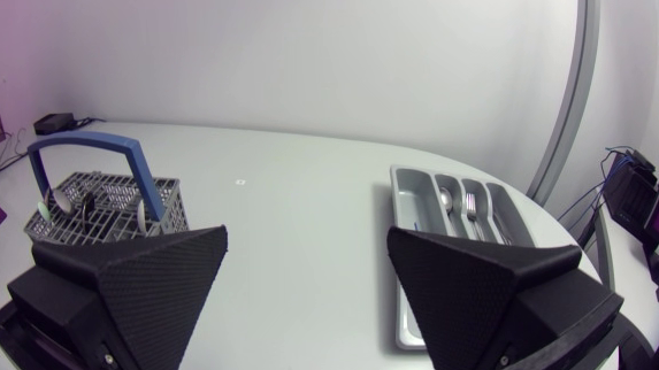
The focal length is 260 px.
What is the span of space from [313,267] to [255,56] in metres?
0.557

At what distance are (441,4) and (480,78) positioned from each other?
0.245 m

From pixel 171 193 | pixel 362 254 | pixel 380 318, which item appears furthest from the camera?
pixel 362 254

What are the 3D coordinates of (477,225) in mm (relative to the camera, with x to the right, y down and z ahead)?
(301, 87, 467)

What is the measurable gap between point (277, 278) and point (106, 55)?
935mm

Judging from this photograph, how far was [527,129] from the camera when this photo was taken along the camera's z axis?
0.709m

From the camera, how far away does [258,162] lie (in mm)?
585

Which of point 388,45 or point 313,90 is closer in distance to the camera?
point 388,45

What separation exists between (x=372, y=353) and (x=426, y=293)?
236 mm

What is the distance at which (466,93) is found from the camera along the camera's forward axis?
2.175 feet

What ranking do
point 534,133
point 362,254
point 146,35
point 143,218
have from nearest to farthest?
point 143,218 < point 362,254 < point 146,35 < point 534,133

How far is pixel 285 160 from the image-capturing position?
60.6cm

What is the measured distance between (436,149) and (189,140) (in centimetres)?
73.3

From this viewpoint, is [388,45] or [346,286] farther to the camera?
[388,45]

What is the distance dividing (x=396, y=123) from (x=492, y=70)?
0.354 m

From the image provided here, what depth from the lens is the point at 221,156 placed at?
1.923ft

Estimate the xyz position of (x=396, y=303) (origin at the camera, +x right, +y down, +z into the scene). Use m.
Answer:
(0.092, 0.162, 0.321)

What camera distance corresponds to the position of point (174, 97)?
0.681 meters

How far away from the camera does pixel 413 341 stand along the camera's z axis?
244 millimetres

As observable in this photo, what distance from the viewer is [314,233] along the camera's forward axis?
419 mm

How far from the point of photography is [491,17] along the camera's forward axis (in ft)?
1.715

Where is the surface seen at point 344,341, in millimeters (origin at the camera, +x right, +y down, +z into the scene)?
(21, 187, 270)

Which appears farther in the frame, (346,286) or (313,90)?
(313,90)
